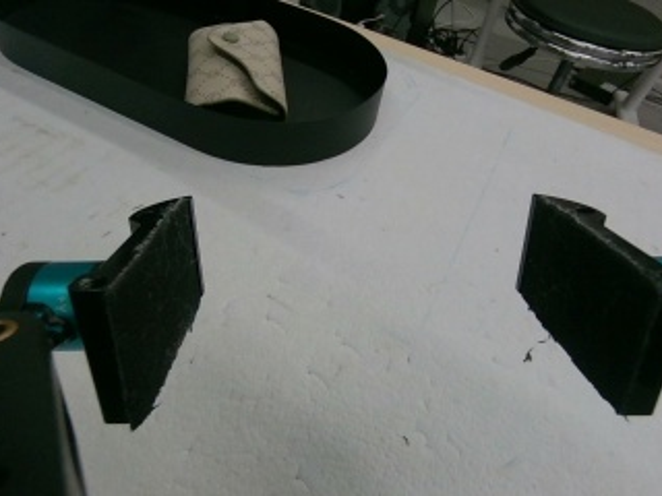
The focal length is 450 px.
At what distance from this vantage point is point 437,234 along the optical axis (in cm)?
23.9

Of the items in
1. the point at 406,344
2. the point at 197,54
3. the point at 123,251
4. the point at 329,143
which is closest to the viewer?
the point at 123,251

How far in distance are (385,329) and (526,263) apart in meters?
0.093

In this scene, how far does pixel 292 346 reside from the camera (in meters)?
0.183

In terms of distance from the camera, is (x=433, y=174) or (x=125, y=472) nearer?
(x=125, y=472)

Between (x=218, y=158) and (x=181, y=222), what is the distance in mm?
167

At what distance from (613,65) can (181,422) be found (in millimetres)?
1001

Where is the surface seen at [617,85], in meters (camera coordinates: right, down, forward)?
(1.148, -0.651, 1.805)

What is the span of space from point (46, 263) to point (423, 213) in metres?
0.195

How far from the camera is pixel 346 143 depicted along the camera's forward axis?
0.272 m

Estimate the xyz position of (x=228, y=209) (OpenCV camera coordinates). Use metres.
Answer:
(-0.053, -0.020, 0.230)

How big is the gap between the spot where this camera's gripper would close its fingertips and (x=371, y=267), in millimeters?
105

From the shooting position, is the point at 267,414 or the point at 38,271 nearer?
the point at 38,271

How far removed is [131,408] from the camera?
7.6cm

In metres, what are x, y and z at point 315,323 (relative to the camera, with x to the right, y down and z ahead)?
(-0.007, 0.032, 0.192)

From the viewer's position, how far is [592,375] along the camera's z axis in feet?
0.285

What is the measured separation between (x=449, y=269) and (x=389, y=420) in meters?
0.085

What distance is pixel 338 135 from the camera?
26.0 centimetres

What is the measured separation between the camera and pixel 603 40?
84.4 centimetres

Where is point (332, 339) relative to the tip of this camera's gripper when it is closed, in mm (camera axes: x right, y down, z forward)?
(-7, 32, 75)

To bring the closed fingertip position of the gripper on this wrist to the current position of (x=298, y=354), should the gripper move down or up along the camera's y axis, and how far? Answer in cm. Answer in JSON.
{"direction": "down", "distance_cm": 3.7}

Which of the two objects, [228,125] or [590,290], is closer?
[590,290]

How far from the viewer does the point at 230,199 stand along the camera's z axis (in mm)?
236

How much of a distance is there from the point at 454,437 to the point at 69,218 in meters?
0.196

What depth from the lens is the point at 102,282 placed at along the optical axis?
7.1 centimetres

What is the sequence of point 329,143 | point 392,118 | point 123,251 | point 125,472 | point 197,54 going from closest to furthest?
point 123,251 < point 125,472 < point 329,143 < point 197,54 < point 392,118

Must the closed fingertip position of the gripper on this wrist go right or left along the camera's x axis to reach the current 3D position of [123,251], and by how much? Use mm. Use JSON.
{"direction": "left", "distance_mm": 45}
